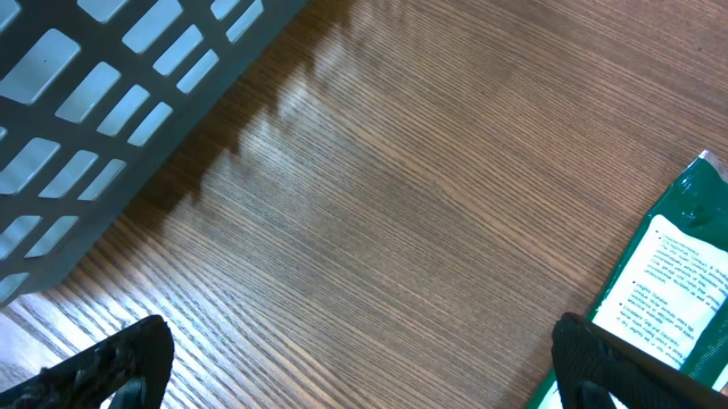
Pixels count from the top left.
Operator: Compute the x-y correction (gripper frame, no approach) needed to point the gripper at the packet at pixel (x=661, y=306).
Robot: right: 16.5 centimetres, down: 6.7 centimetres
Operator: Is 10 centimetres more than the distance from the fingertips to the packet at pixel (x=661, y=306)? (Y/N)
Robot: N
